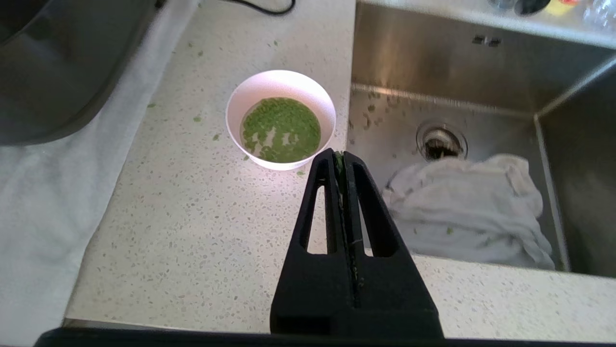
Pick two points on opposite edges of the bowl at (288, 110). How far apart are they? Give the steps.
Real size ≈ 11.8 cm
Edges: (240, 149), (320, 86)
Size in the image = √((320 − 240)² + (149 − 86)²) = 102 px
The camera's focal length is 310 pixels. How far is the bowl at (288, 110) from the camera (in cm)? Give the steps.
Depth = focal length × real size / size in the image = 310 × 11.8 / 102 = 35.9 cm
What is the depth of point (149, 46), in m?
0.399
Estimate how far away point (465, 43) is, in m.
0.551
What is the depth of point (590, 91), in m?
0.607
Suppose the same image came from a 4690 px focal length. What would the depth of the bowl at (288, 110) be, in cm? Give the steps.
Depth = focal length × real size / size in the image = 4690 × 11.8 / 102 = 542.6 cm
